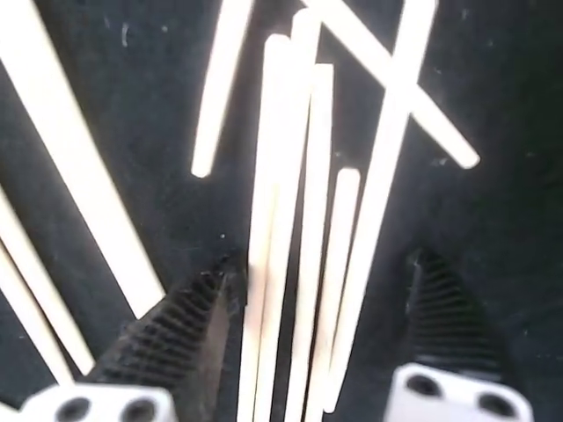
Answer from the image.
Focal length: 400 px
1. Which would the camera see as farther away: the spot at pixel <35, 286> or the spot at pixel <353, 163>?
the spot at pixel <35, 286>
2. Give me the depth of the tabletop at <150, 88>. Write numbers in words.
one hundred millimetres
3. the depth at the spot at pixel <412, 200>? Write numbers in words.
one hundred ten millimetres
4. Please verify whether the lens is less than 300 millimetres from the spot at pixel <535, 203>. Reply YES or NO.
YES
5. What's the range from the camera to the spot at pixel <149, 350>? Write numbers in words.
eighty-nine millimetres
6. What's the distance from my viewpoint to the spot at pixel <497, 127>? Write numbers in words.
ninety-nine millimetres
7. Determine whether the spot at pixel <210, 112> is located at a distance greater than 70 millimetres from the camera. Reply YES or NO.
YES
